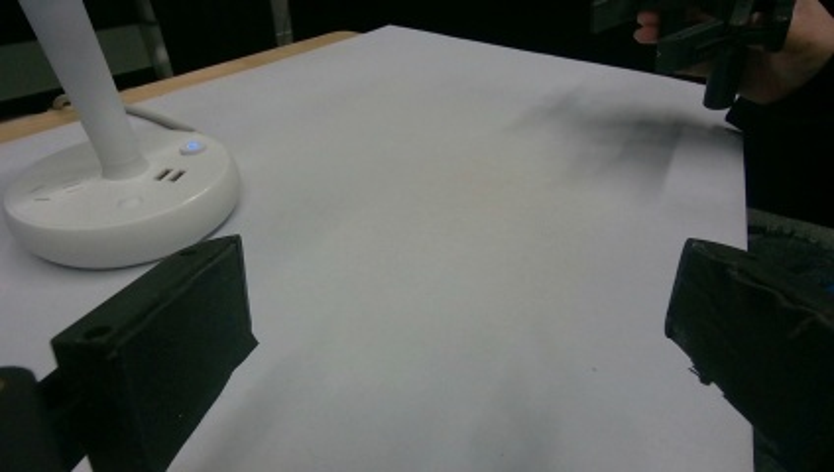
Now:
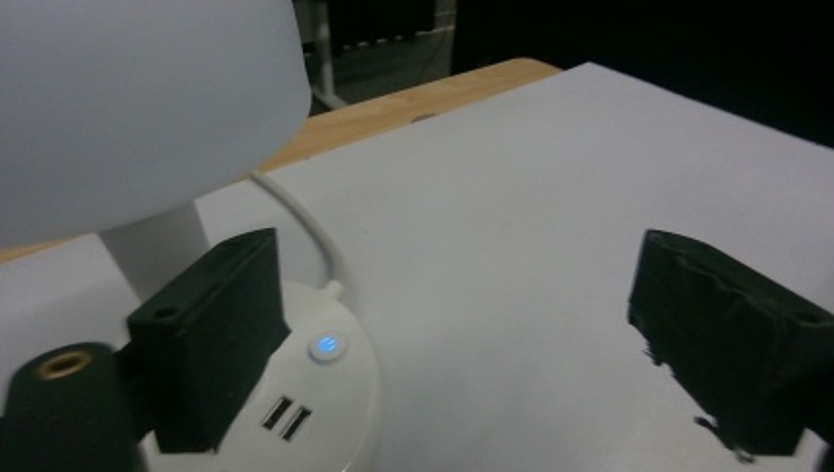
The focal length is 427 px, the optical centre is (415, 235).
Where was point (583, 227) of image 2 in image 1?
[377, 105]
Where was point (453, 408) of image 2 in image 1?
[289, 184]
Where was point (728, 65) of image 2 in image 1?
[496, 25]
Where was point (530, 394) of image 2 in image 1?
[339, 173]
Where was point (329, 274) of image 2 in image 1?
hidden
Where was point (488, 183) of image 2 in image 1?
[310, 93]
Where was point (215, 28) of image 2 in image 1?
out of view
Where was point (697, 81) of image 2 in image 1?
[480, 40]
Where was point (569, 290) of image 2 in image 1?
[366, 132]
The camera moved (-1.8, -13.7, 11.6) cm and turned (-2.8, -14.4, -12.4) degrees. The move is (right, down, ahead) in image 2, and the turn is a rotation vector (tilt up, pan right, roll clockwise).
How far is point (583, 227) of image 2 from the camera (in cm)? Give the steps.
In image 1: (377, 105)
Lens distortion: small
Corrected for the turn = (377, 105) rotated by (2.8, 14.4, 12.4) degrees = (517, 86)
Disparity in y = 86 - 227 = -141 px
Pixels from centre = 86 - 235 = -149 px
Depth = (focal length * move down - pixels from centre * move ahead) / disparity = (427 * (-13.7) - (-149) * 11.6) / (-141) = (-5849.9 - (-1728.4)) / (-141) = -4121.5 / (-141) = 29.2 cm
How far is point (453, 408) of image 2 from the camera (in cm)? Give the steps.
In image 1: (289, 184)
Lens distortion: small
Corrected for the turn = (289, 184) rotated by (2.8, 14.4, 12.4) degrees = (414, 151)
Disparity in y = 151 - 408 = -257 px
Pixels from centre = 151 - 235 = -84 px
Depth = (focal length * move down - pixels from centre * move ahead) / disparity = (427 * (-13.7) - (-84) * 11.6) / (-257) = (-5849.9 - (-974.4)) / (-257) = -4875.5 / (-257) = 19.0 cm
